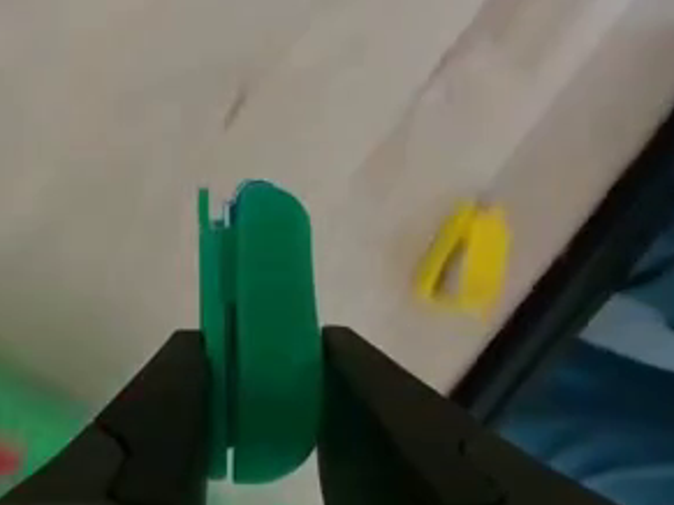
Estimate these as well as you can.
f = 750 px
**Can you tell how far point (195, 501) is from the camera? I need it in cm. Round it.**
Around 7 centimetres.

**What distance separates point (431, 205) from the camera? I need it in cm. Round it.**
29 centimetres, roughly.

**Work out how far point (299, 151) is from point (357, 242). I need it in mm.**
43 millimetres

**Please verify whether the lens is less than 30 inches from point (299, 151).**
Yep.

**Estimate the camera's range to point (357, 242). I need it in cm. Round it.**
Roughly 28 centimetres.

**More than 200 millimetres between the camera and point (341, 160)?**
Yep.

